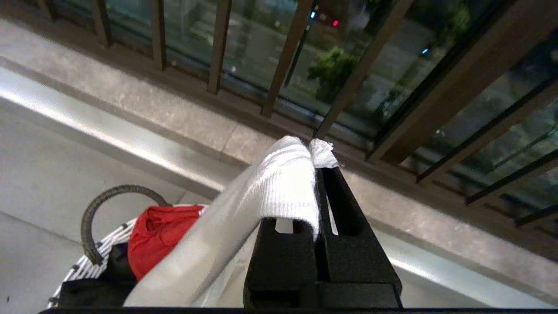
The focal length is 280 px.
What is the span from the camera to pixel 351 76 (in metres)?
0.51

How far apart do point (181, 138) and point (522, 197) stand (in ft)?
2.56

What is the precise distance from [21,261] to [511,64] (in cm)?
104.6

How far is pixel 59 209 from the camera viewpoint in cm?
72.5

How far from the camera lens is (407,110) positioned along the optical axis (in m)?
0.54

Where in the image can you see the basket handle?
[96, 203]

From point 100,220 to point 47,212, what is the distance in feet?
0.41

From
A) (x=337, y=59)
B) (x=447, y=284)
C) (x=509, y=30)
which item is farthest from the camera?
(x=447, y=284)

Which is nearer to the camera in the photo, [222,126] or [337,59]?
[337,59]

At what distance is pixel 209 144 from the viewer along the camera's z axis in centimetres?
62.5

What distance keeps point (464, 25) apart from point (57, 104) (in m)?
0.91

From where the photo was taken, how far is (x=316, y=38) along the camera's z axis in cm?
50.6

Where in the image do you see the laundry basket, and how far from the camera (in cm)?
(94,261), 41.4 cm

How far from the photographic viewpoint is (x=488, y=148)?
0.56 metres

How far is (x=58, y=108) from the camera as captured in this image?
74.9 cm

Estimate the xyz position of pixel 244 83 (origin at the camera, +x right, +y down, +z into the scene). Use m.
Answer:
(-0.081, -0.170, 0.647)

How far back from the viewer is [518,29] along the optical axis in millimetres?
390

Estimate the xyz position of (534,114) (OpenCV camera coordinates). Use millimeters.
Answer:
(428, -73, 469)

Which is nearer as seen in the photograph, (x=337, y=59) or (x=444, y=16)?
(x=444, y=16)
